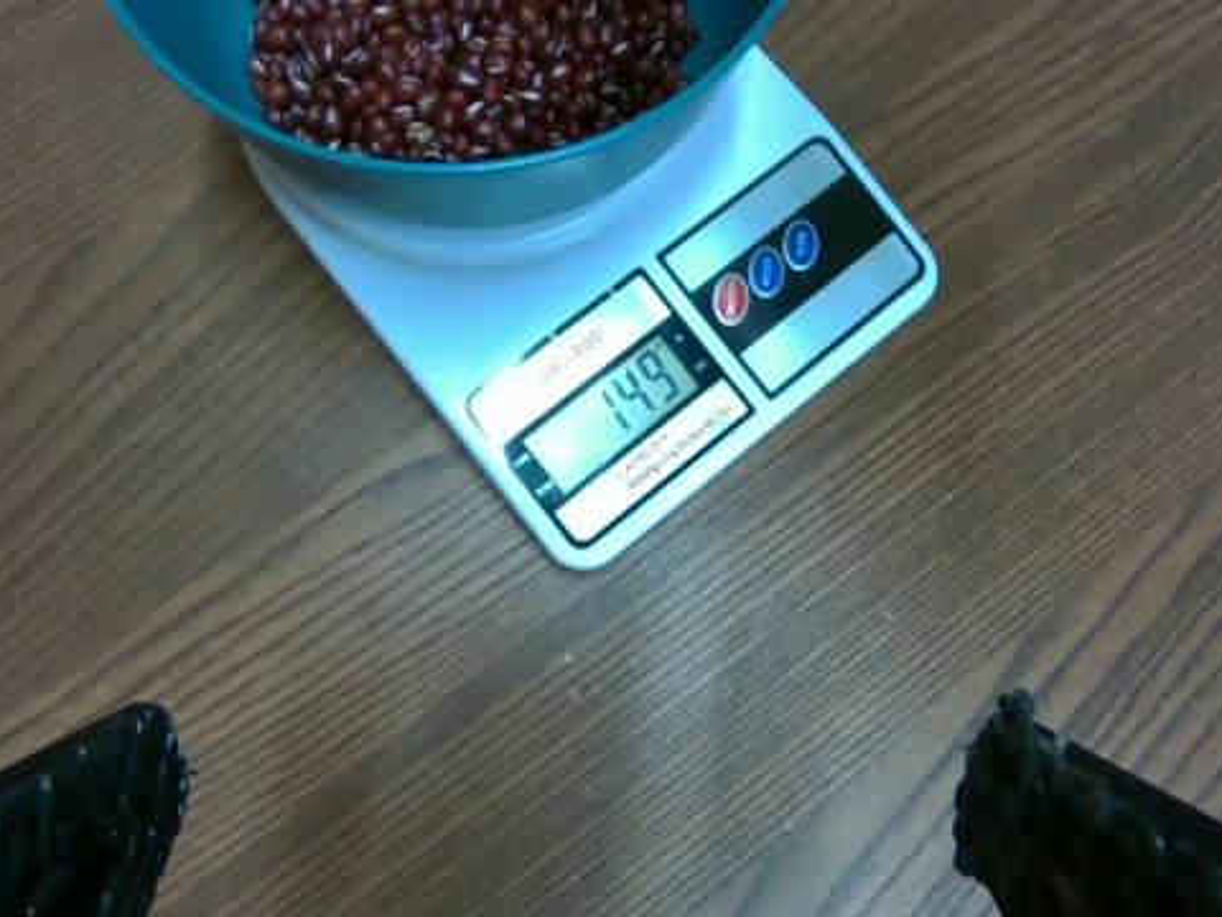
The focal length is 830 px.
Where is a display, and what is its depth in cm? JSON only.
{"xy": [617, 408], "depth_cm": 24.4}
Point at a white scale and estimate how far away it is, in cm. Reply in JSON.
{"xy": [617, 334], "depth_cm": 24.7}
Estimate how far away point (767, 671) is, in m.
0.247
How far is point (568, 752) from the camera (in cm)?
24.1
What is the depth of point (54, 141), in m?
0.277
